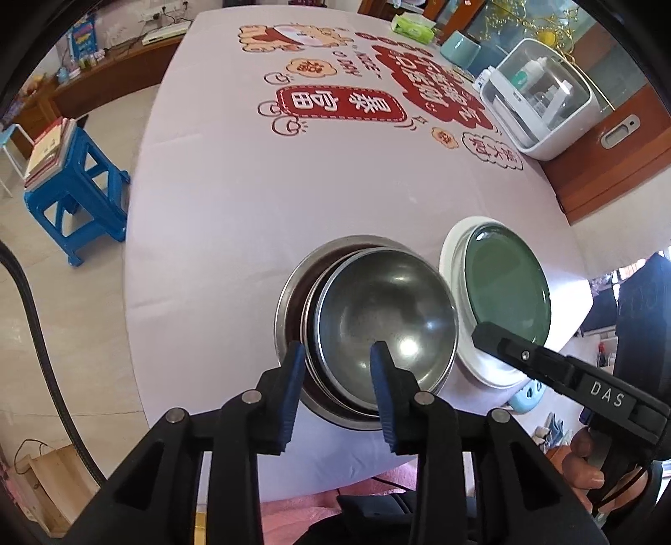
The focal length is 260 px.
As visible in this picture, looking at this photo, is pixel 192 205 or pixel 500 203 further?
pixel 500 203

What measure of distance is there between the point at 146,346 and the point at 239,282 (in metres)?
0.109

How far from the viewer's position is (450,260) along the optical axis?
0.871 ft

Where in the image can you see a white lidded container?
[541,97]

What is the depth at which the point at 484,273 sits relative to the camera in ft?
0.863

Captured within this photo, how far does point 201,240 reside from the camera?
223 mm

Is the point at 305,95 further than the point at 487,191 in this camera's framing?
No

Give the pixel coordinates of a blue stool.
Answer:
[76,185]

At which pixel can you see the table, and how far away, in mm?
(218,189), 240 mm

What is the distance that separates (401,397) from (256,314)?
0.169 m

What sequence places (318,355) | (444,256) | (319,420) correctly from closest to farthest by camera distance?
1. (318,355)
2. (319,420)
3. (444,256)

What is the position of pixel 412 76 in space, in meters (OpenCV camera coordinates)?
(0.176, -0.468, 0.420)

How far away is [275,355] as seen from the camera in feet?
0.704

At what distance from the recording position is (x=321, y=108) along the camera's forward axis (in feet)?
1.015

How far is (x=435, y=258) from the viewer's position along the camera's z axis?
28.5cm

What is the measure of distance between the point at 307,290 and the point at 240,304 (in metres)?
0.083

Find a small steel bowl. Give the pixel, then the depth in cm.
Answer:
(386,323), 18.1 cm

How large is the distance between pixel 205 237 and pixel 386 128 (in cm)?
29.6

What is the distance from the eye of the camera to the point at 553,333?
0.327 m

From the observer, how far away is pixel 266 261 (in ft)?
0.767

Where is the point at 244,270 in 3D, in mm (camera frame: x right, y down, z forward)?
(-82, -13, 227)
